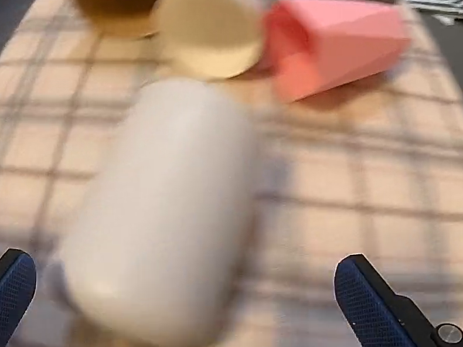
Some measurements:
Suppose the image were accidentally flipped top-to-bottom. On which side of centre would the frosted white cup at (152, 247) then be, left or right?
Left
Someone directly behind the camera, looking where it looks, wants to face the frosted white cup. Should they turn right or left?
Left
